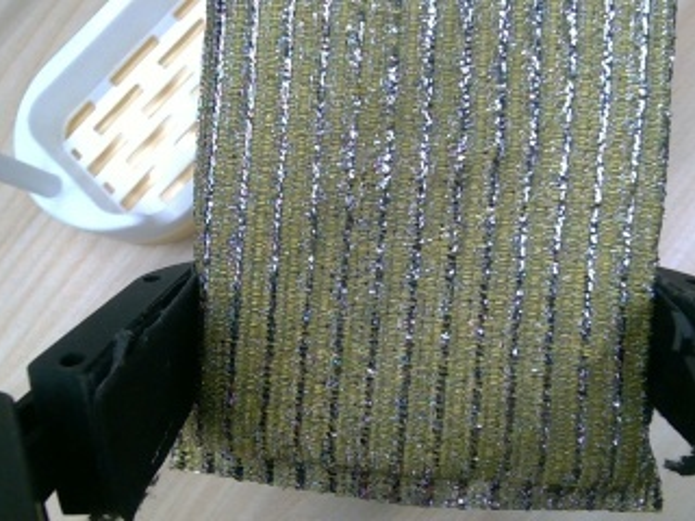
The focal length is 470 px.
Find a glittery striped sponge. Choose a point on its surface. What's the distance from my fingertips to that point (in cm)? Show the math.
Where the fingertips would meet: pixel (416, 287), depth ≈ 11.2 cm
Glittery striped sponge: pixel (433, 146), depth ≈ 7.7 cm
Forward = object depth - fingertip depth = 7.7 - 11.2 = -3.5 cm
Right of the fingertips ≈ -0.1 cm
Down from the fingertips ≈ -2.5 cm
Straight-line distance = √(forward² + right² + down²) = √((-3.5)² + (-0.1)² + (-2.5)²) = 4.3 cm
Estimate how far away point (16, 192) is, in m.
0.17
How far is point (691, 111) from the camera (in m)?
0.16
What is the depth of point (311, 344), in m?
0.08
